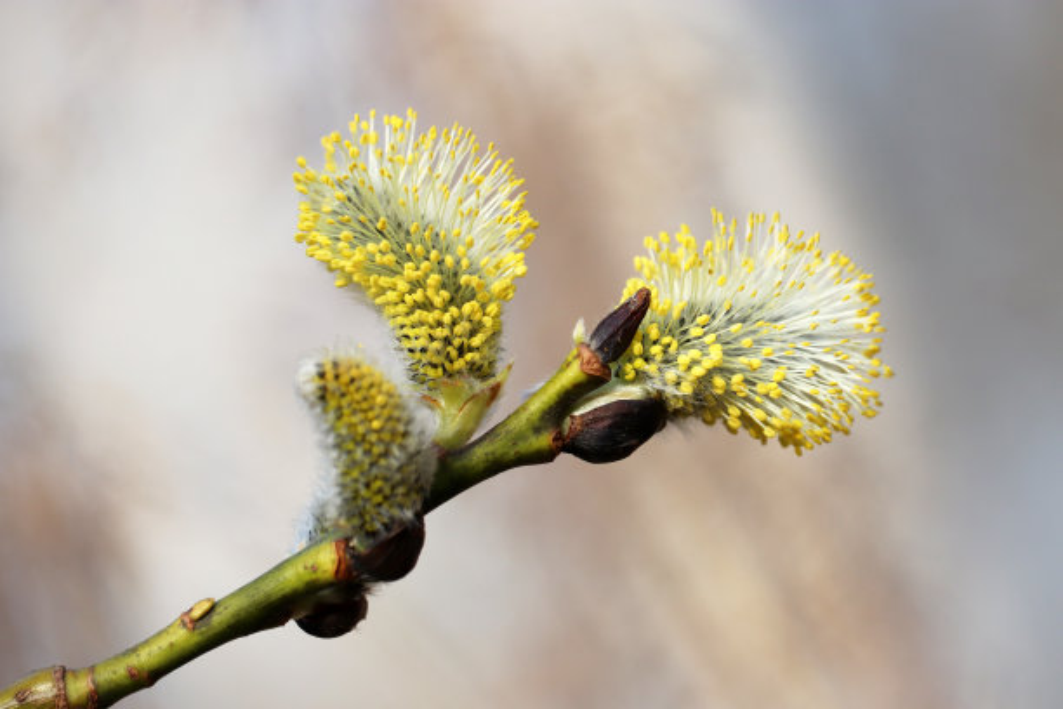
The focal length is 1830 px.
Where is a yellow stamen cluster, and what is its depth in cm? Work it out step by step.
Pixel: (419, 237)
Edge pixels: (353, 122), (495, 365)
Apparent span = √((495 - 353)² + (365 - 122)²) = 281 px
Real span ≈ 2.9 cm
Distance = focal length × real span / apparent span = 1830 × 2.9 / 281 = 18.9 cm
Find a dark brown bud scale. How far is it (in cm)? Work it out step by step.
Pixel: (614, 430)
Edge pixels: (561, 447), (666, 410)
Apparent span = √((666 - 561)² + (447 - 410)²) = 111 px
Real span ≈ 1.1 cm
Distance = focal length × real span / apparent span = 1830 × 1.1 / 111 = 18.1 cm
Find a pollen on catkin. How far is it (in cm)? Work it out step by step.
Pixel: (756, 332)
Edge pixels: (627, 287), (888, 374)
Apparent span = √((888 - 627)² + (374 - 287)²) = 275 px
Real span ≈ 2.7 cm
Distance = focal length × real span / apparent span = 1830 × 2.7 / 275 = 18.0 cm
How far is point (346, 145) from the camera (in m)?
0.190
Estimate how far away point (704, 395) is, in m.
0.179
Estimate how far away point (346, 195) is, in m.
0.187
